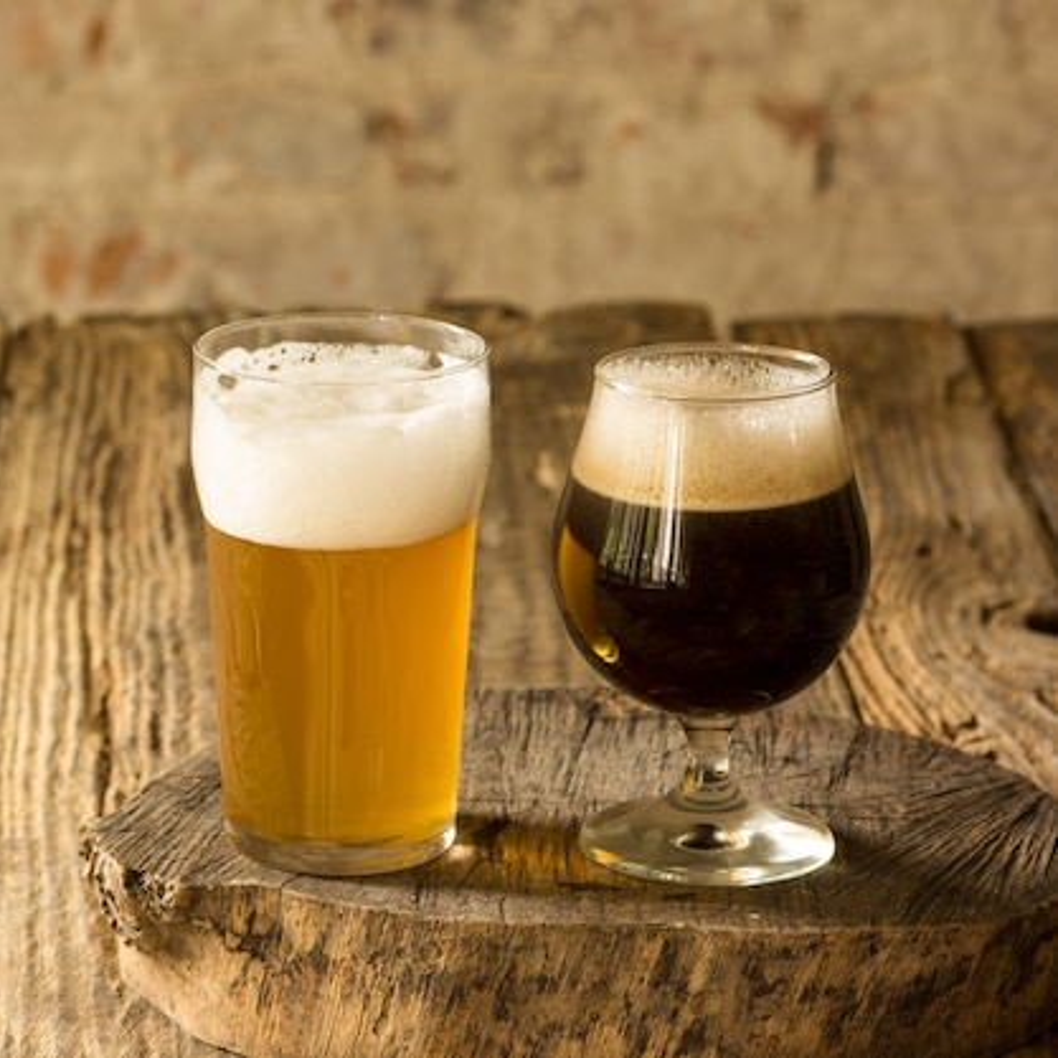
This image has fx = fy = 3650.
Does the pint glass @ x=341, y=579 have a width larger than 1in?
Yes
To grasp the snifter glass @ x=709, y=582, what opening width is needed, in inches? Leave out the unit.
3.4
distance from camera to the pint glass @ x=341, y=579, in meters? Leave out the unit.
1.019
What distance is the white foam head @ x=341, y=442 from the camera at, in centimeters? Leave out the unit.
101.3
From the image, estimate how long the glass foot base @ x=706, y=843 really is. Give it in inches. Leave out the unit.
2.9
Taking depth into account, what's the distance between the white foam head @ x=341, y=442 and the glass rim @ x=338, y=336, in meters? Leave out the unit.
0.078
